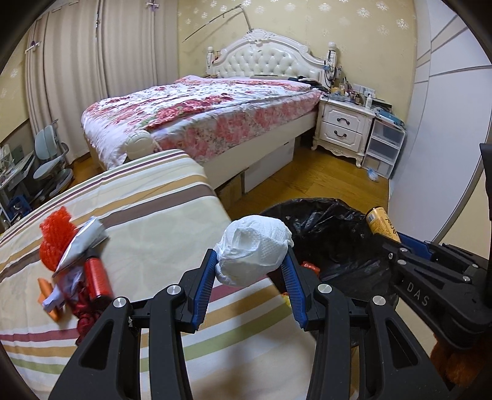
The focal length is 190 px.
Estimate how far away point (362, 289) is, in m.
0.260
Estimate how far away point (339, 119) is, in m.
1.423
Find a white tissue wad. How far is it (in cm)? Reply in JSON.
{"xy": [253, 245], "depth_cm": 9.8}
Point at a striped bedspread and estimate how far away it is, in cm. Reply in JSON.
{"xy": [157, 207], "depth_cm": 22.6}
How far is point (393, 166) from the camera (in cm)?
134.0
